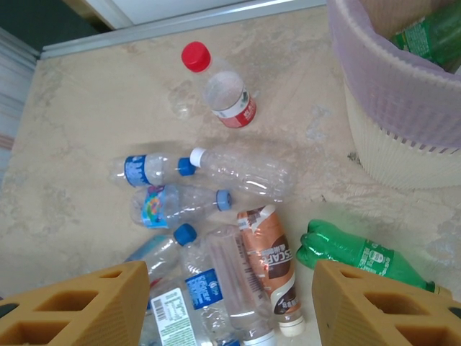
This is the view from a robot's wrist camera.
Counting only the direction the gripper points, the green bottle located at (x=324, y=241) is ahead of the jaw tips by 198 mm.
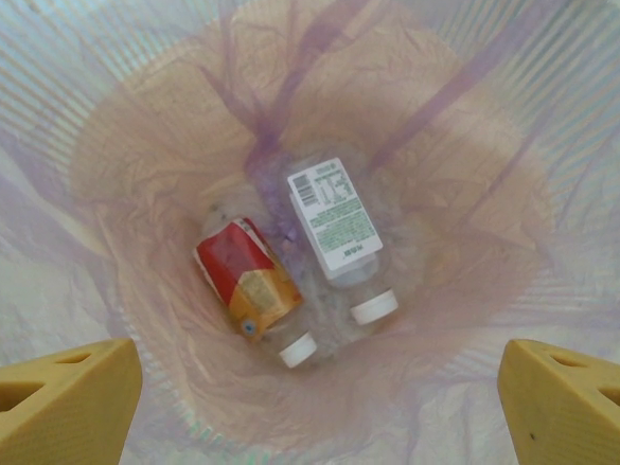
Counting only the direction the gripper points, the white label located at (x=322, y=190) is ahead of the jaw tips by 280 mm.
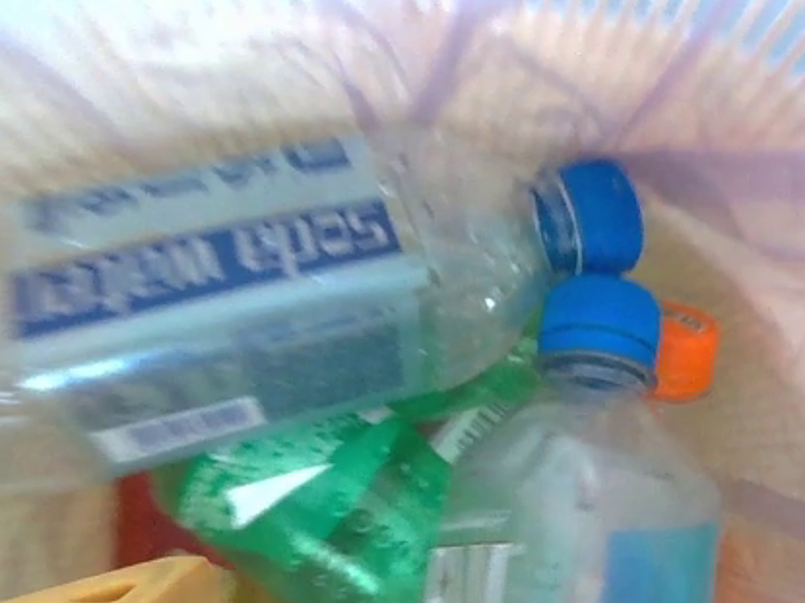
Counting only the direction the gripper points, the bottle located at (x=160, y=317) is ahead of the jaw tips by 67 mm.
